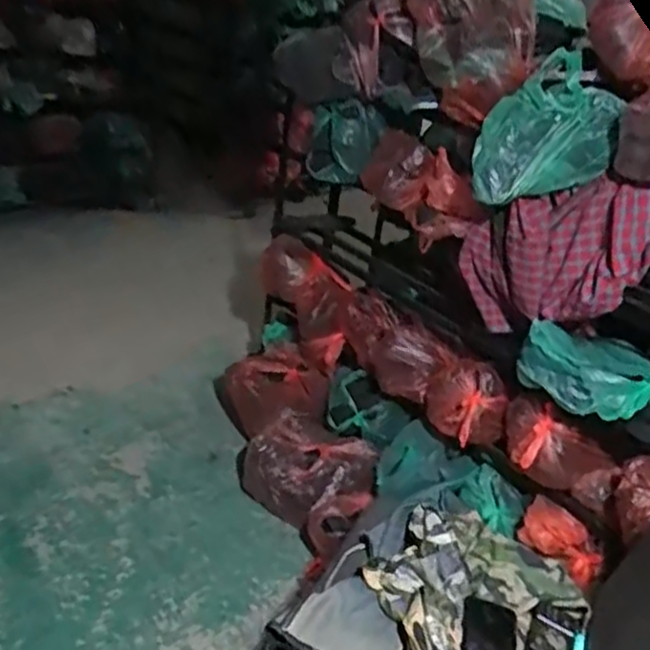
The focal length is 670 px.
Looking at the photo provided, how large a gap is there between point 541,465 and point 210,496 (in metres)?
0.88

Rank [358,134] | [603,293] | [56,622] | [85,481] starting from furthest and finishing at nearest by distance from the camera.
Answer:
[85,481]
[358,134]
[56,622]
[603,293]

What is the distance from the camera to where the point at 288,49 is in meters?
1.59

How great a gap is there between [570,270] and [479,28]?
48.4cm

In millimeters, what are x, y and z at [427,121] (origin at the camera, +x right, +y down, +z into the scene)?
(227, -449, 1480)

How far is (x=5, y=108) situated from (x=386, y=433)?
1912 millimetres

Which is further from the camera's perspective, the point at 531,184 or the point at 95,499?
the point at 95,499

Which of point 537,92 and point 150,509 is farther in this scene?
point 150,509

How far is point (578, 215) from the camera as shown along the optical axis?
1.24 m

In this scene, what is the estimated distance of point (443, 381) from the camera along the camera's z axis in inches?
64.69

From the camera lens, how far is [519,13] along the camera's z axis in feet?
4.13

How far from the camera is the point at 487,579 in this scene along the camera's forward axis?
1.03 meters

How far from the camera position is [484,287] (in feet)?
4.79

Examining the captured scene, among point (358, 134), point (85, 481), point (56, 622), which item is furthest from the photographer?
point (85, 481)

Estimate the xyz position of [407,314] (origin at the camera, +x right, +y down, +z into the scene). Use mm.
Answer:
(215, -26, 1743)

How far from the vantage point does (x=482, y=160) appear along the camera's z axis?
1226 millimetres

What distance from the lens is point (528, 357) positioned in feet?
4.49

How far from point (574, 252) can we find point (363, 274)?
995 millimetres

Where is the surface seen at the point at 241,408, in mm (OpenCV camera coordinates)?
(-237, 237, 1902)

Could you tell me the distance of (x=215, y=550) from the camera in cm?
164.6

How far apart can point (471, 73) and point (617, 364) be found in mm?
645

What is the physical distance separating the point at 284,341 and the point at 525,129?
1070 millimetres

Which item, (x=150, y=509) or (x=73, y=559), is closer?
(x=73, y=559)
